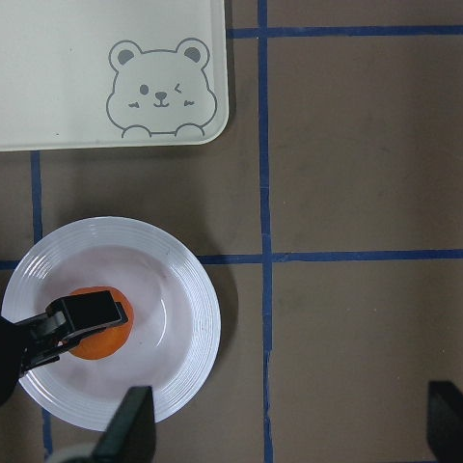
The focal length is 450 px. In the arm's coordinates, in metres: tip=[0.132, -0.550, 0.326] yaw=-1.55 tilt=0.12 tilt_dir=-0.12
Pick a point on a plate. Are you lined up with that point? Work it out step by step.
Plate: at (127, 255)
Where the gripper would land: (262, 285)
Error right in the image ≈ -0.140 m
Error up in the image ≈ 0.037 m
Image right, in the arm's axes = (cos(yaw), sin(yaw)) = (cos(-1.55), sin(-1.55)) = (0.021, -1.000)
Image up, in the arm's axes = (-sin(yaw), cos(yaw)) = (1.000, 0.021)
Move = error right × image right + error up × image up = -0.140 × (0.021, -1.000) + 0.037 × (1.000, 0.021) = (0.034, 0.141) m
Goal = tip + move = (0.132, -0.550) + (0.034, 0.141) = (0.166, -0.409) m
Distance to move = √(0.034² + 0.141²) = 0.145 m
Lined up (within 0.02 m)? 0.145 ≥ 0.02, so no
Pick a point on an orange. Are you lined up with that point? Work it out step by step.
Orange: at (96, 346)
Where the gripper would land: (262, 285)
Error right in the image ≈ -0.158 m
Error up in the image ≈ -0.047 m
Image right, in the arm's axes = (cos(yaw), sin(yaw)) = (cos(-1.55), sin(-1.55)) = (0.021, -1.000)
Image up, in the arm's axes = (-sin(yaw), cos(yaw)) = (1.000, 0.021)
Move = error right × image right + error up × image up = -0.158 × (0.021, -1.000) + (-0.047) × (1.000, 0.021) = (-0.050, 0.157) m
Goal = tip + move = (0.132, -0.550) + (-0.050, 0.157) = (0.082, -0.393) m
Distance to move = √((-0.050)² + 0.157²) = 0.165 m
Lined up (within 0.02 m)? 0.165 ≥ 0.02, so no
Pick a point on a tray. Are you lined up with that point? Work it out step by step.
Tray: at (56, 72)
Where the gripper would land: (262, 285)
Error right in the image ≈ -0.212 m
Error up in the image ≈ 0.229 m
Image right, in the arm's axes = (cos(yaw), sin(yaw)) = (cos(-1.55), sin(-1.55)) = (0.021, -1.000)
Image up, in the arm's axes = (-sin(yaw), cos(yaw)) = (1.000, 0.021)
Move = error right × image right + error up × image up = -0.212 × (0.021, -1.000) + 0.229 × (1.000, 0.021) = (0.225, 0.217) m
Goal = tip + move = (0.132, -0.550) + (0.225, 0.217) = (0.357, -0.333) m
Distance to move = √(0.225² + 0.217²) = 0.313 m
Lined up (within 0.02 m)? 0.313 ≥ 0.02, so no
